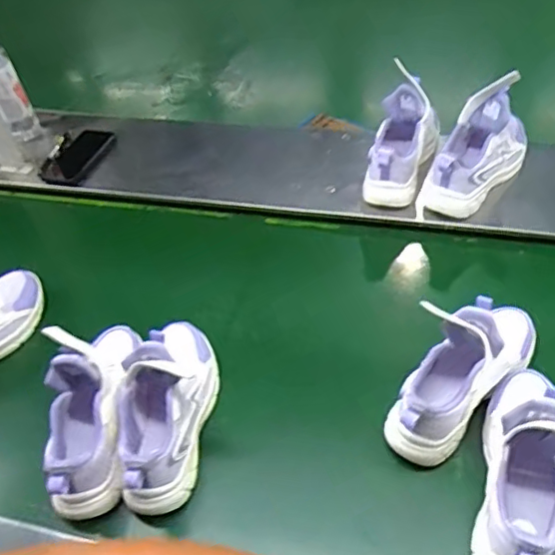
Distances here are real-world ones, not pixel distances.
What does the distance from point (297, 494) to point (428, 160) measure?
60.2 centimetres

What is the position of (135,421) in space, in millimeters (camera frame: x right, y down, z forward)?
(-164, 166, 665)

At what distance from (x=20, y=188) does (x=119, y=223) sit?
8.20 inches

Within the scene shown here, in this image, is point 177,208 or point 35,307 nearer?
point 35,307

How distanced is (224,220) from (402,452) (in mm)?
542

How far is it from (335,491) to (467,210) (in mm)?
475

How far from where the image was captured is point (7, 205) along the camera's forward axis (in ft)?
3.822

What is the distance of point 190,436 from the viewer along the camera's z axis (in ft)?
2.235

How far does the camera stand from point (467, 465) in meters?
0.682

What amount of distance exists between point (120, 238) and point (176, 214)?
151 mm

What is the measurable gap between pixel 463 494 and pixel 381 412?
0.130 m

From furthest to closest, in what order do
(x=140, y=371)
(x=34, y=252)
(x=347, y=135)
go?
(x=34, y=252) → (x=347, y=135) → (x=140, y=371)

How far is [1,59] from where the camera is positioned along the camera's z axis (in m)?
1.135

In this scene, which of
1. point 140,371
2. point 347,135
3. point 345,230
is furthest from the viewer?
point 347,135

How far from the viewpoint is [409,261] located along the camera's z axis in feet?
3.012

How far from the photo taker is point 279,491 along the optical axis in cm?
72.2

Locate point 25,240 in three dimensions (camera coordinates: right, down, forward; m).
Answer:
(-0.528, -0.078, 1.210)

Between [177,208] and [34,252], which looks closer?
[177,208]

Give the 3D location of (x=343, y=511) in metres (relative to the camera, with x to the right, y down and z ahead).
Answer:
(0.081, 0.286, 0.707)

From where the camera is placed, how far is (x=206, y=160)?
1.090 meters

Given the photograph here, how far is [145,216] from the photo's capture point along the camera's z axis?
108.1cm

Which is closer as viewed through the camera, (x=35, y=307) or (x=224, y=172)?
(x=35, y=307)

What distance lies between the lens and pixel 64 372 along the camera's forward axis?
26.91 inches
